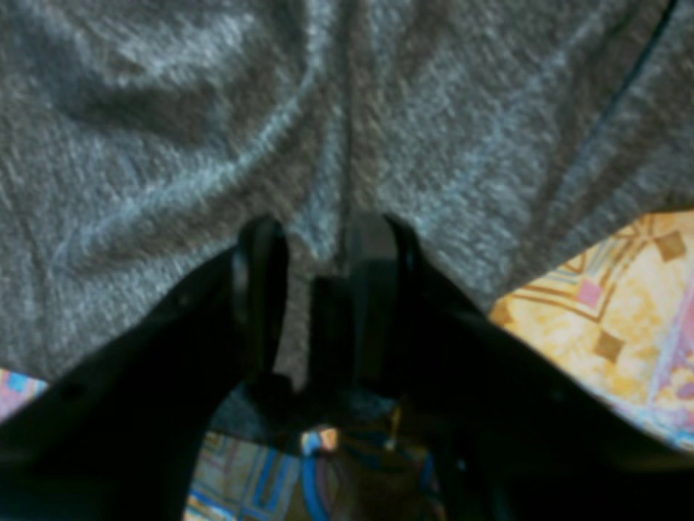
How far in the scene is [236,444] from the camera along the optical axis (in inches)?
5.04

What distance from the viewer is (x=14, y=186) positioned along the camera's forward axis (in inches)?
4.66

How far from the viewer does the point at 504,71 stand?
0.115m

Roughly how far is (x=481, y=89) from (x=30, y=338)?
6.37 inches

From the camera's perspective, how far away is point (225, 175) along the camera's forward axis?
0.119 m

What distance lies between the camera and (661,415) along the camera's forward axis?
124mm

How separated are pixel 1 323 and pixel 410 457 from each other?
14.0 centimetres

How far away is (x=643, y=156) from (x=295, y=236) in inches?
4.09

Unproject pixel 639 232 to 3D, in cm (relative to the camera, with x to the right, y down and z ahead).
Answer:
(8.8, -0.8, 12.2)

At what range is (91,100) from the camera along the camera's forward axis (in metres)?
0.110

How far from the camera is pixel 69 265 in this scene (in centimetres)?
12.2

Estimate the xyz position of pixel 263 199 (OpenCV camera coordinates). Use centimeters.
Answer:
(-2.6, -1.9, 12.0)

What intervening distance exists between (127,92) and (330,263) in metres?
0.075

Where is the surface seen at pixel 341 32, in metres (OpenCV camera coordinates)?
(-0.002, -0.064, 0.111)

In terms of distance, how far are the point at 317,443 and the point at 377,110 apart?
0.347 feet

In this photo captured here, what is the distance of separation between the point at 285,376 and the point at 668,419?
0.118 meters

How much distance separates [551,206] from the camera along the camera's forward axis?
0.385 feet

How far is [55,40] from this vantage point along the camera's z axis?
106 mm
